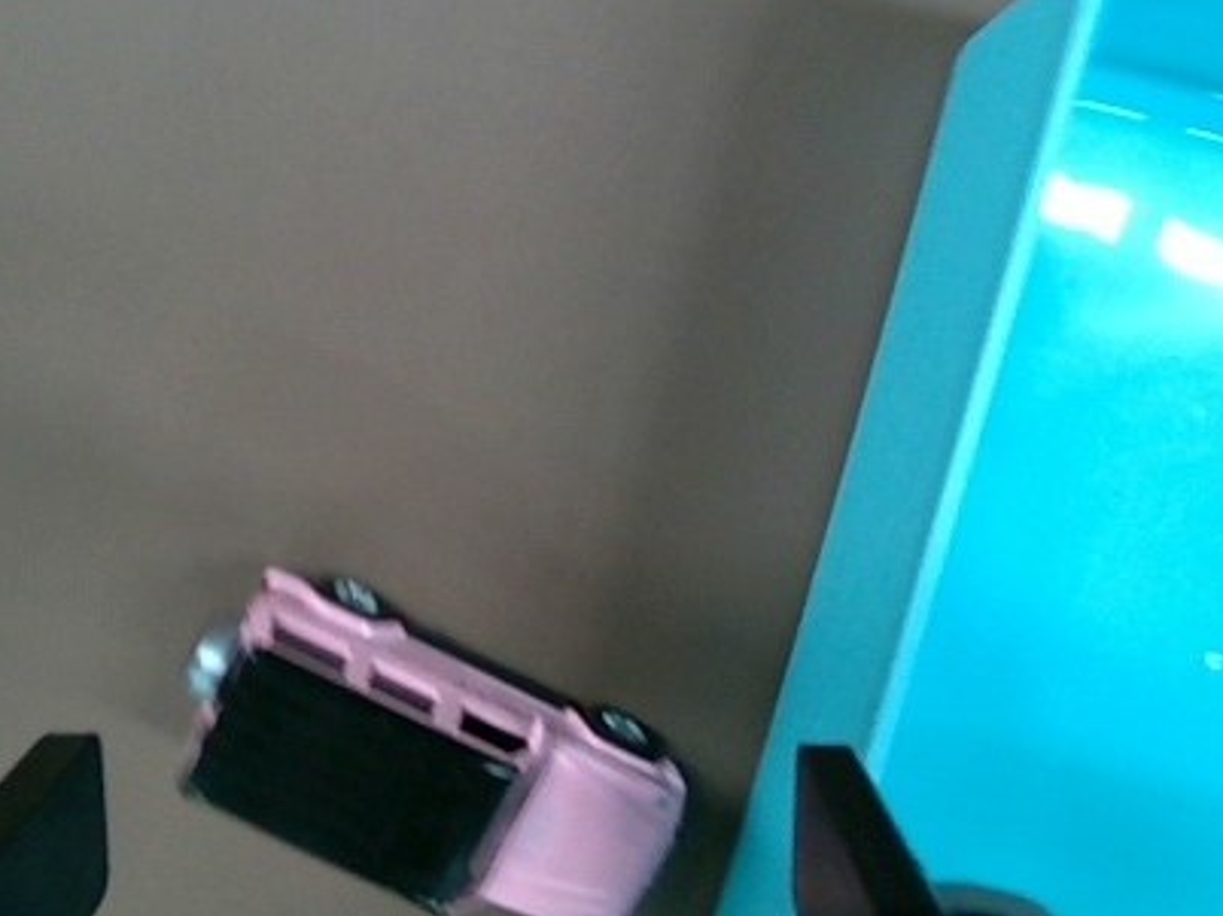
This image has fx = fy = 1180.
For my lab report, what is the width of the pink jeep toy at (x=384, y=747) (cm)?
It's about 5.9 centimetres across.
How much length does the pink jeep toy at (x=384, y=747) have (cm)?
13.0 centimetres, roughly.
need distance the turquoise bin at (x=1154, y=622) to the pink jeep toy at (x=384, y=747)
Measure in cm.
I get 20.8 centimetres.
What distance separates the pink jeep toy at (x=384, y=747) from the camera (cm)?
It's about 28.4 centimetres away.
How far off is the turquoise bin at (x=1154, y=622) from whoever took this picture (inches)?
Estimated at 12.5 inches.
